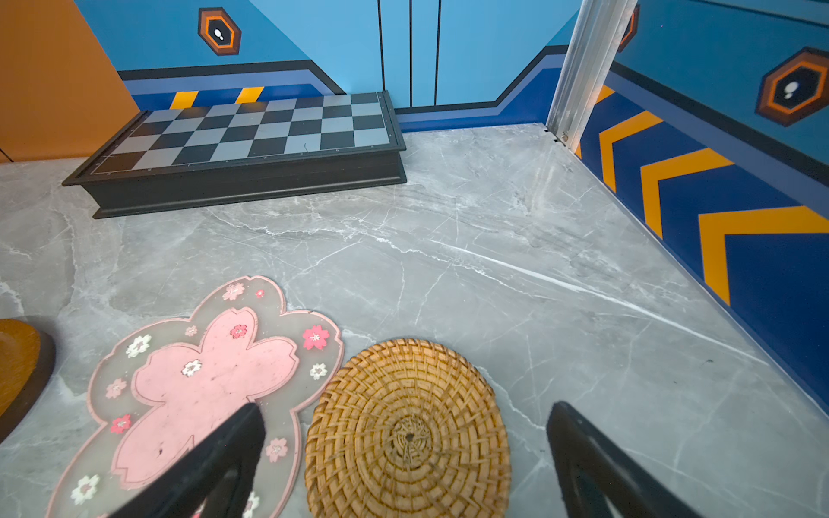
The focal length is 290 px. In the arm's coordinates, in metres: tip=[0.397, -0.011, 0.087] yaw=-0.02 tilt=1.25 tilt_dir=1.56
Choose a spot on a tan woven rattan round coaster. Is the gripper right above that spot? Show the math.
Tan woven rattan round coaster: pixel (408, 431)
Going straight down, the gripper lands at: (404, 467)
Gap right in the image ≈ 0.003 m
Gap up in the image ≈ 0.016 m
Image right, in the arm's axes = (cos(yaw), sin(yaw)) = (cos(-0.02), sin(-0.02)) = (1.000, -0.020)
Image up, in the arm's axes = (-sin(yaw), cos(yaw)) = (0.020, 1.000)
Move = gap right × image right + gap up × image up = 0.003 × (1.000, -0.020) + 0.016 × (0.020, 1.000) = (0.003, 0.016) m
Goal = tip + move = (0.397, -0.011) + (0.003, 0.016) = (0.400, 0.005) m
Length of the move = √(0.003² + 0.016²) = 0.016 m
Lined up (within 0.02 m)? 0.016 < 0.02, so yes
